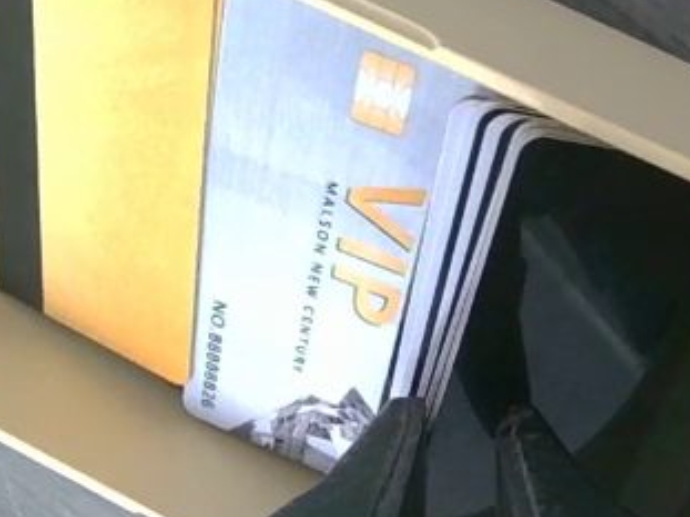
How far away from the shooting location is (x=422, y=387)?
157mm

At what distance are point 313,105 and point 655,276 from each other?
2.17 inches

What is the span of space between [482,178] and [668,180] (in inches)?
1.02

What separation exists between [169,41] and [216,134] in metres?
0.015

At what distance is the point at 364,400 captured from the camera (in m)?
0.164

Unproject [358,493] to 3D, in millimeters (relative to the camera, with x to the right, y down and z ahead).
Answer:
(2, 25, 102)

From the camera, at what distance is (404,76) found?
134 millimetres

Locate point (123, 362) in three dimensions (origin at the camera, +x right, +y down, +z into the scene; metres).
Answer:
(-0.041, 0.020, 0.190)

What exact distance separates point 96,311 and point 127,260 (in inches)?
0.61

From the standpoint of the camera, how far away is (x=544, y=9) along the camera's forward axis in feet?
0.450

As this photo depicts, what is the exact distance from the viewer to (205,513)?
0.174 meters

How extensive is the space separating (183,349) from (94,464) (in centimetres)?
2.6

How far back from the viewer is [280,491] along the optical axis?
178 mm

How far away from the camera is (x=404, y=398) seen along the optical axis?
0.475ft

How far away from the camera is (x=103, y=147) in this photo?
164mm

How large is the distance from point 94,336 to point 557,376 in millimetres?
90

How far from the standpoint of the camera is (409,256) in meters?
0.146

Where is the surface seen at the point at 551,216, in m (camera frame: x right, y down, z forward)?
(0.030, -0.006, 0.135)
